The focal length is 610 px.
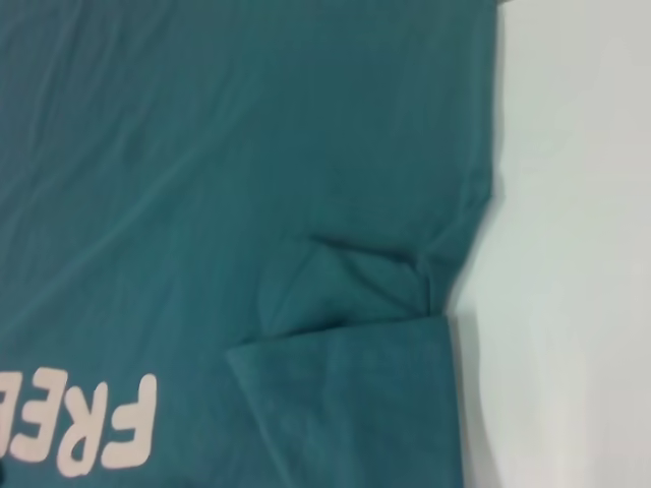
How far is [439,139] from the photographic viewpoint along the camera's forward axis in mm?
296

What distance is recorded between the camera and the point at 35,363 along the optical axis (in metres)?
0.381

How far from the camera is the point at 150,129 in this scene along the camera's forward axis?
0.411 metres

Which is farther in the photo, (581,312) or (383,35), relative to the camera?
(383,35)

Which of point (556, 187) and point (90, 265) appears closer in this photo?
point (556, 187)

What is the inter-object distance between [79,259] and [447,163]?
0.245 metres

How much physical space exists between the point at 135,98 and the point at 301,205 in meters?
0.183

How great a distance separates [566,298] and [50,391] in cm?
29.1

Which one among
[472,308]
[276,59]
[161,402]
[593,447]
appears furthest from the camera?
[276,59]

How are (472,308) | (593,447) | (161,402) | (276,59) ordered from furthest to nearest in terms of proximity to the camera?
(276,59) → (161,402) → (472,308) → (593,447)

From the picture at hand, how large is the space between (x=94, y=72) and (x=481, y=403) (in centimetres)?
38.4

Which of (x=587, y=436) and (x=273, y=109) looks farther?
(x=273, y=109)

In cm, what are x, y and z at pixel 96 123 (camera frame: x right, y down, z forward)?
(-16.9, -8.8, 44.6)

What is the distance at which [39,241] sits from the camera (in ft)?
1.399

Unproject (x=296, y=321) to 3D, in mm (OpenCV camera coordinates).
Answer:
(-17, 37, 296)

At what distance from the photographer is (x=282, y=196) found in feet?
1.090

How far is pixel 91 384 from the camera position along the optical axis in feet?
1.149

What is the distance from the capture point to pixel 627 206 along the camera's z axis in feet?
0.805

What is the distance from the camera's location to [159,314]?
345 millimetres

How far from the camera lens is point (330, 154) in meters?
0.327

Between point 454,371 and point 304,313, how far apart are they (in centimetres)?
7.9

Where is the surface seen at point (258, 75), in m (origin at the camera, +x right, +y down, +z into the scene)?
(-0.044, -0.104, 0.377)

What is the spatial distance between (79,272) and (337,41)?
0.703 ft
